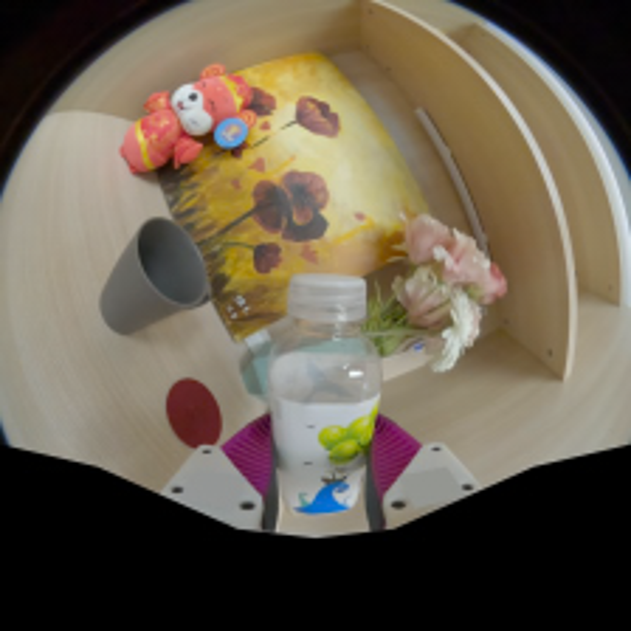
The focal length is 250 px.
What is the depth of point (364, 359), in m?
0.11
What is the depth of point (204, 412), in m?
0.27
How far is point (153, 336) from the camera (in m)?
0.24
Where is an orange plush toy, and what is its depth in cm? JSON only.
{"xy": [153, 142], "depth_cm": 22.5}
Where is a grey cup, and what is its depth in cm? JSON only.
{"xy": [161, 271], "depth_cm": 22.3}
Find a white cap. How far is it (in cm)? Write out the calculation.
Position in the image: (311, 297)
Opposite edges: (288, 298), (364, 298)
Span in pixels = 364 - 288 = 76 px
Real span ≈ 3.4 cm
Distance = focal length * real span / span in pixels = 250 * 3.4 / 76 = 11.2 cm
